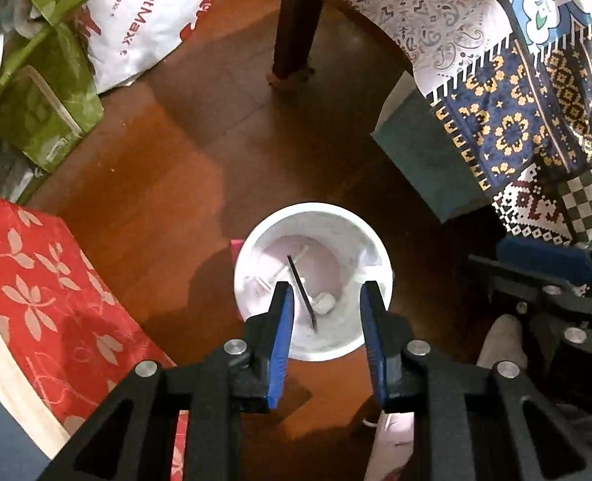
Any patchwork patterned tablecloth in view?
yes
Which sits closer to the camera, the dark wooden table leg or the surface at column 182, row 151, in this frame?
dark wooden table leg
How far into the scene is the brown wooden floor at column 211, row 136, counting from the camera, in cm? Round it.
54
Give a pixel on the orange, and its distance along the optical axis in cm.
no orange visible
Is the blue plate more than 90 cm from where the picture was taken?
blue plate not visible
